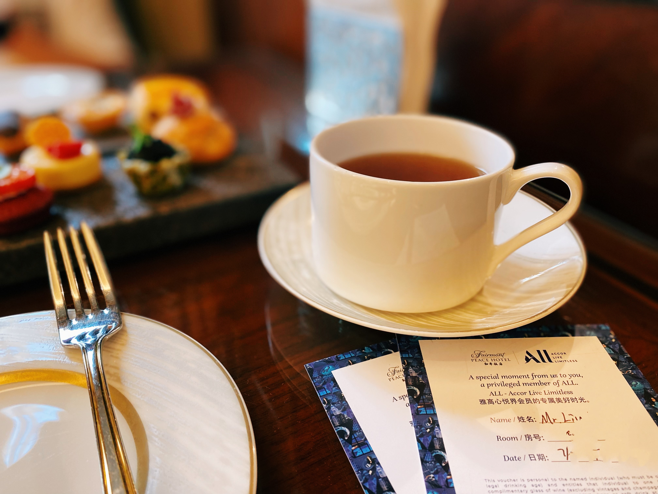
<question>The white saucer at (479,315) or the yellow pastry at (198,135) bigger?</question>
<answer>the white saucer</answer>
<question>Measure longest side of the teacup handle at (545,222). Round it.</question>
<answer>5 cm</answer>
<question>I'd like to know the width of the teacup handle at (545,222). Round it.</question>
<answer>3 cm</answer>
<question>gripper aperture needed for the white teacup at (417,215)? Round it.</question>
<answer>8 cm</answer>
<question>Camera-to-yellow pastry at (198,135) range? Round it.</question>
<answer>38 cm</answer>
